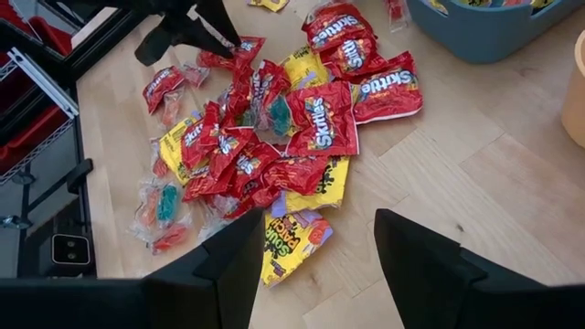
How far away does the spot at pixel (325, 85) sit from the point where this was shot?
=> 31.3 cm
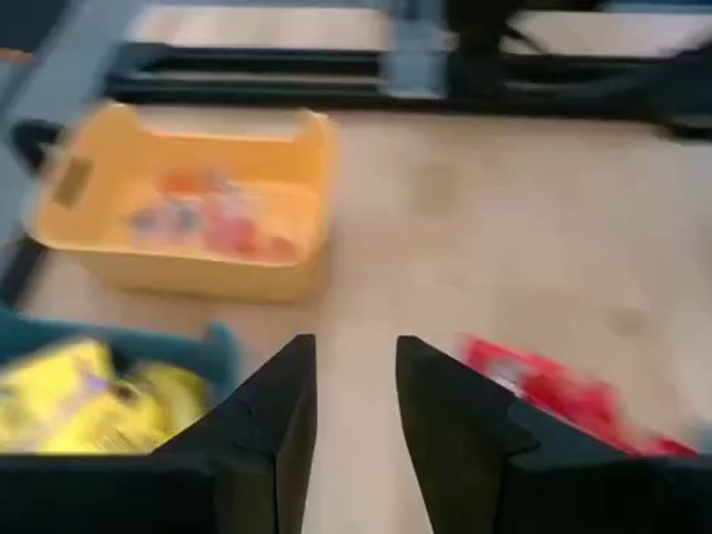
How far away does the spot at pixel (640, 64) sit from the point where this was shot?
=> 47.2 cm
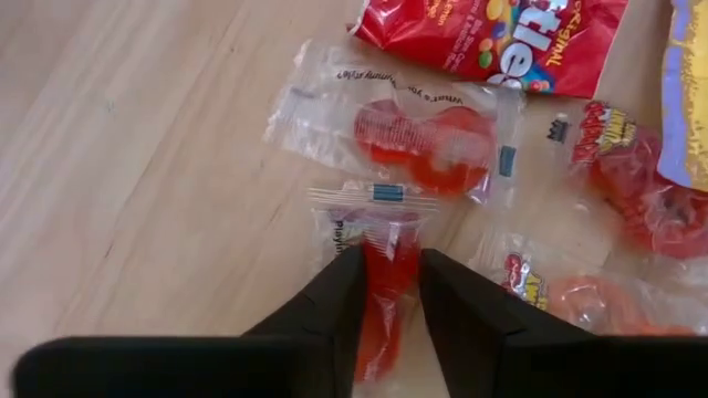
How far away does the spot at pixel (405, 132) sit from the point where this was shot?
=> 9.3 cm
